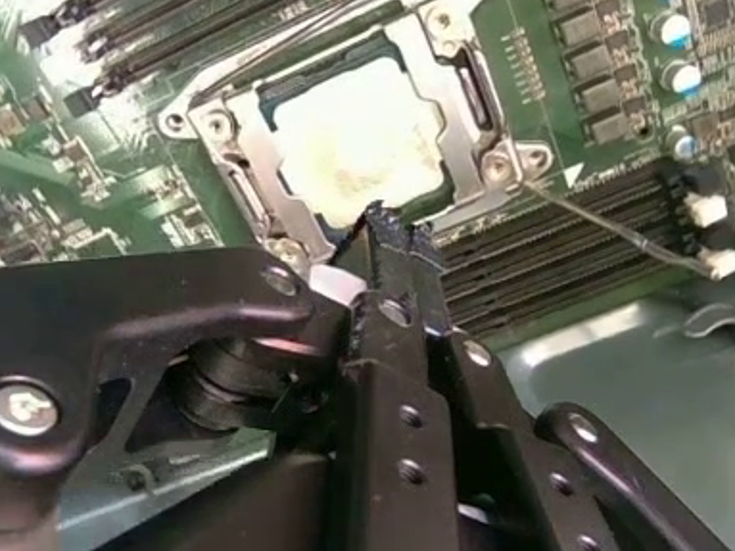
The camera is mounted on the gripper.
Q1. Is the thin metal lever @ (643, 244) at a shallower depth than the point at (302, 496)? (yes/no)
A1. no

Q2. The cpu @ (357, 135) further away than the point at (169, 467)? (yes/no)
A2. no

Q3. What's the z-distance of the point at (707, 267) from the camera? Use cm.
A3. 23.7

